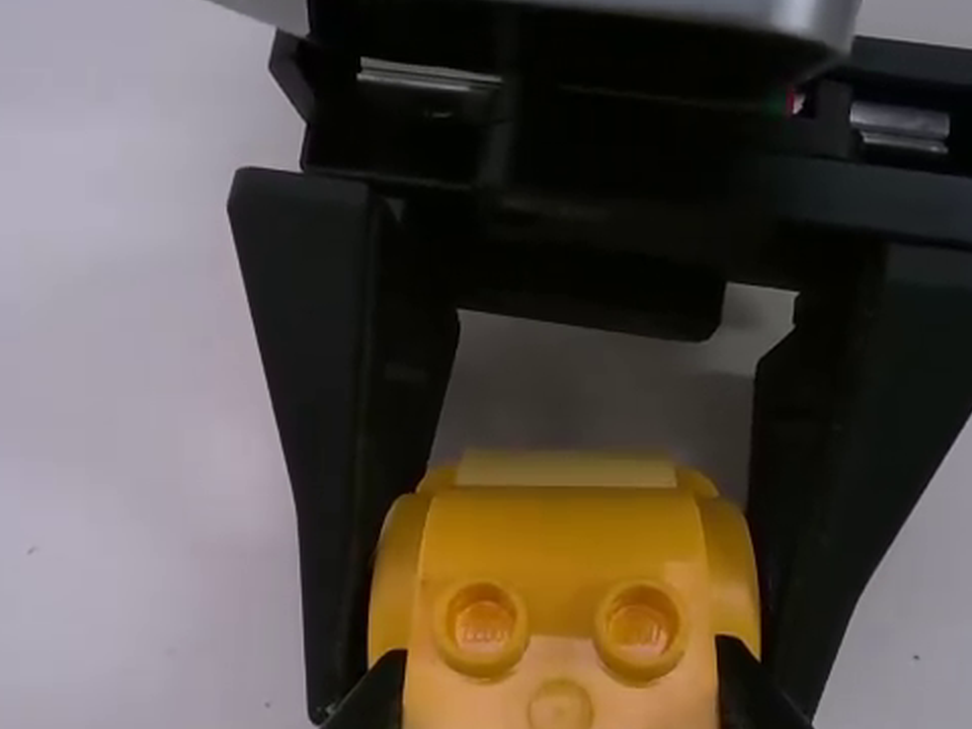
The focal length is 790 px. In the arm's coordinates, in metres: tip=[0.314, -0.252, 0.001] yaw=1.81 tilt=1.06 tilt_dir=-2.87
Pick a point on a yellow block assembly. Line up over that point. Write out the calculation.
Yellow block assembly: at (559, 713)
Spot straight below the gripper: (560, 691)
Gap right in the image ≈ 0.001 m
Gap up in the image ≈ -0.007 m
Image right, in the arm's axes = (cos(yaw), sin(yaw)) = (cos(1.81), sin(1.81)) = (-0.237, 0.972)
Image up, in the arm's axes = (-sin(yaw), cos(yaw)) = (-0.972, -0.237)
Move = gap right * image right + gap up * image up = 0.001 * (-0.237, 0.972) + (-0.007) * (-0.972, -0.237) = (0.007, 0.003) m
New position = tip + move = (0.314, -0.252) + (0.007, 0.003) = (0.321, -0.249) m
Length of the move = sqrt(0.007^2 + 0.003^2) = 0.008 m
Already lined up (within 0.02 m)? 0.008 < 0.02, so yes
